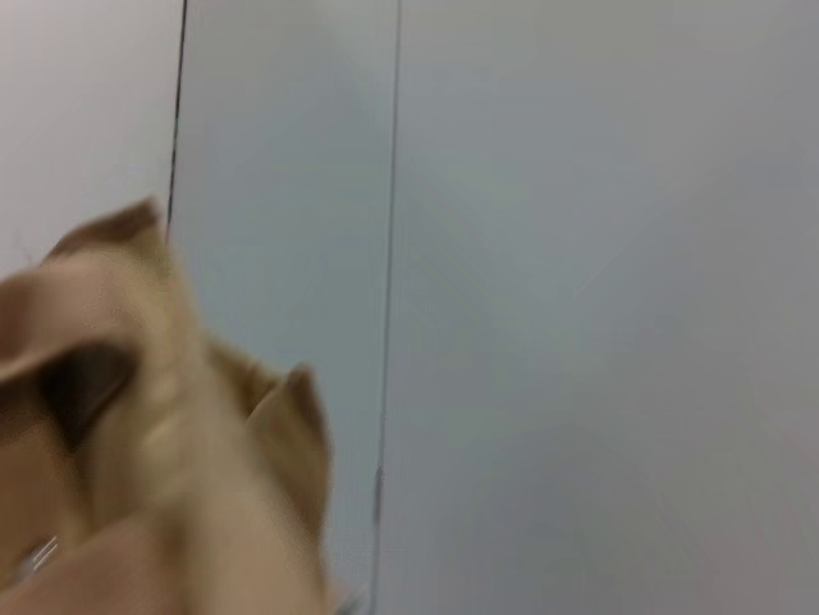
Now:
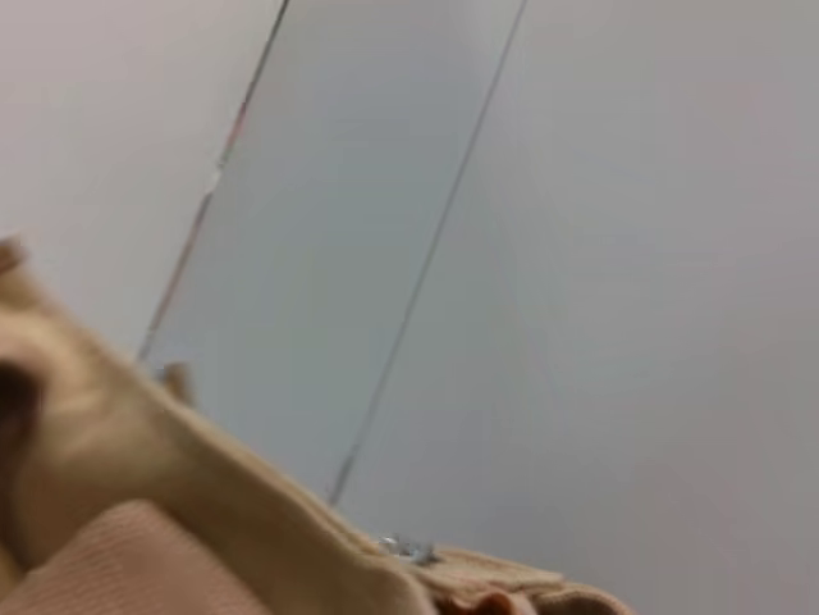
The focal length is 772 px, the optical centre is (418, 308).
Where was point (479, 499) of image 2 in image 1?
[522, 451]
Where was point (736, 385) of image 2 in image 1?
[700, 280]
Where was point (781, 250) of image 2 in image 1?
[698, 162]
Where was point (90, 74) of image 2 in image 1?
[46, 207]
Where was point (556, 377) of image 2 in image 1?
[552, 327]
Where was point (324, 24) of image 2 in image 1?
[241, 99]
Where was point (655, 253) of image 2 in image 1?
[599, 198]
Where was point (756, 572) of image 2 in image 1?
[766, 421]
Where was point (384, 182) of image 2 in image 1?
[345, 217]
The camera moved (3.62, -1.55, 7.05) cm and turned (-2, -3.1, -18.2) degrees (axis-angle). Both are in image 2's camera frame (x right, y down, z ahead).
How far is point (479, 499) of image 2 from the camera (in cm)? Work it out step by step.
In image 1: (522, 451)
Lens distortion: small
Corrected for the turn = (522, 451) rotated by (2, 3.1, 18.2) degrees = (517, 456)
Shift in y = 456 - 499 = -43 px
Pixels from centre = 456 - 308 = 148 px
Depth = (focal length * move down - pixels from centre * move ahead) / shift = (772 * (-1.55) - 148 * 7.05) / (-43) = (-1196.6 - 1043.4) / (-43) = -2240 / (-43) = 52.1 cm
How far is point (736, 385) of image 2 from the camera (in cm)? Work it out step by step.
In image 1: (700, 280)
Lens distortion: small
Corrected for the turn = (700, 280) rotated by (2, 3.1, 18.2) degrees = (746, 351)
Shift in y = 351 - 385 = -34 px
Pixels from centre = 351 - 308 = 43 px
Depth = (focal length * move down - pixels from centre * move ahead) / shift = (772 * (-1.55) - 43 * 7.05) / (-34) = (-1196.6 - 303.15) / (-34) = -1499.75 / (-34) = 44.1 cm
